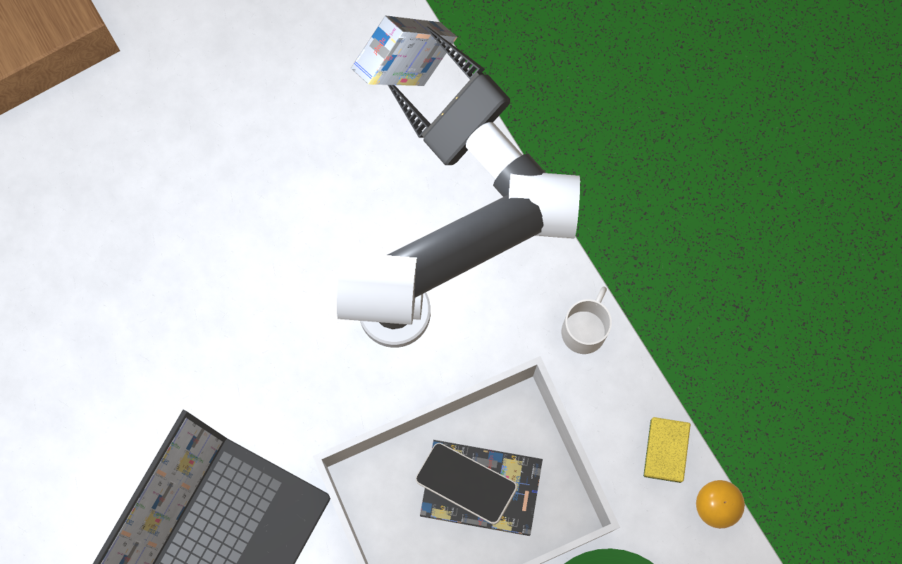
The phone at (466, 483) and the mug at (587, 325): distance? 0.35 metres
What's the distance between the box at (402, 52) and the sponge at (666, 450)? 0.80 metres
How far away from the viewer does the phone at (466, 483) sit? 2.30 metres
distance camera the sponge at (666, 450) 2.35 metres
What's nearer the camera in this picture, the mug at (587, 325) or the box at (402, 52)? the box
